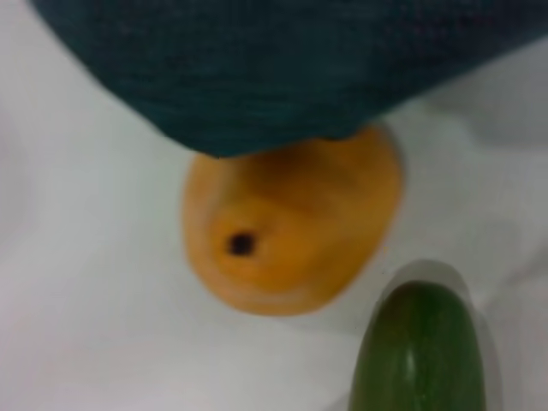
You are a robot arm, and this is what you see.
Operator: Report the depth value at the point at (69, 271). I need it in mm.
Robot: Its depth is about 220 millimetres.
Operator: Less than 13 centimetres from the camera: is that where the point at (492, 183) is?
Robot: Nope.
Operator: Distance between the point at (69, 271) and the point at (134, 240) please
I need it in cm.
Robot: Around 3.0 centimetres.
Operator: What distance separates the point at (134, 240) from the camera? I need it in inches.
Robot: Looks like 8.6 inches.
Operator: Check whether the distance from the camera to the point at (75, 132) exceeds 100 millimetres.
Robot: Yep.
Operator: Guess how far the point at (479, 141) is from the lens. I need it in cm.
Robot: Approximately 20.8 centimetres.
